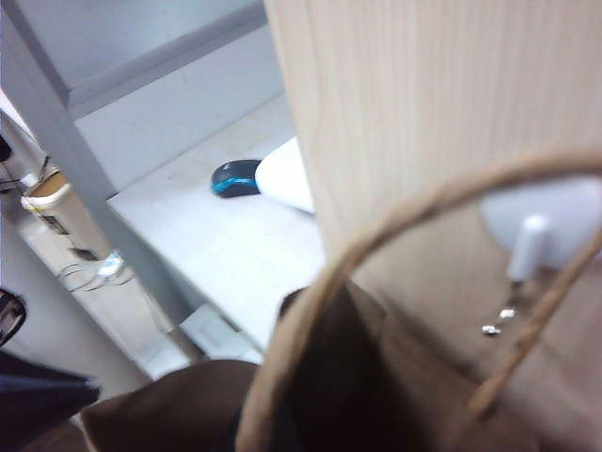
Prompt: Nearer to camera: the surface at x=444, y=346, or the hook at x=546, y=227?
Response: The hook at x=546, y=227.

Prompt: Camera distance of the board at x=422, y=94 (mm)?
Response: 108 mm.

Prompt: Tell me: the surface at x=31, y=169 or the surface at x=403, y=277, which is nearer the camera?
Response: The surface at x=403, y=277.

